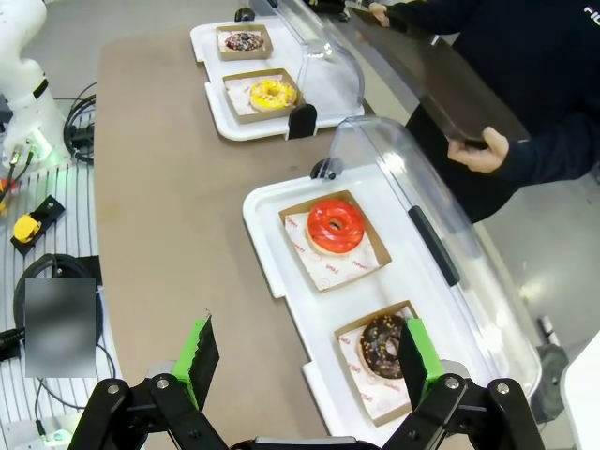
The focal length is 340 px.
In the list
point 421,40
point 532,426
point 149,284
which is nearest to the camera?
point 532,426

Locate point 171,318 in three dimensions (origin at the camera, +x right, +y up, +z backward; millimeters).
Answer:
(-182, -121, -445)

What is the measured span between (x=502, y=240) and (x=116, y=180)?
1930 millimetres

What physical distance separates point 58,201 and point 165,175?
346mm

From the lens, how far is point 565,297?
1.613 meters

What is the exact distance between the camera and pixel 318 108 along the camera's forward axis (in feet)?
2.074

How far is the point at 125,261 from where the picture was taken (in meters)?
0.472

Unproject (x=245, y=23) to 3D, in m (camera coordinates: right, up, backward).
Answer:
(-0.147, 0.556, -0.782)

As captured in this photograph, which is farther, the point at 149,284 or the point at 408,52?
the point at 408,52

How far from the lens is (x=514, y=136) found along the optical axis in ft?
1.699

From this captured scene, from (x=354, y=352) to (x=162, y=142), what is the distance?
491 millimetres

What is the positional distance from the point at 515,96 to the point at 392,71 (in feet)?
6.786

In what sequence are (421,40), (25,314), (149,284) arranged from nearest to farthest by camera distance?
1. (149,284)
2. (25,314)
3. (421,40)

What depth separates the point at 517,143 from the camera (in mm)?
448

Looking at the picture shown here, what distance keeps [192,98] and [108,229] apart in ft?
1.084

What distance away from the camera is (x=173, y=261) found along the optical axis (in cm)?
48.6

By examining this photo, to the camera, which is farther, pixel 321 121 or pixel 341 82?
pixel 321 121

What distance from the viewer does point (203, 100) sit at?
2.148ft

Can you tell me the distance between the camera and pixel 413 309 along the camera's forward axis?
1.535 feet

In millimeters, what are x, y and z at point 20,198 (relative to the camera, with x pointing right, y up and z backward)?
(-693, 84, -634)

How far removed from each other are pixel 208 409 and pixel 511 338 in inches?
15.07

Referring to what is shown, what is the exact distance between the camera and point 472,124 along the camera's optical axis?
19.64 inches

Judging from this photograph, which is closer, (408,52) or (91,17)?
(408,52)
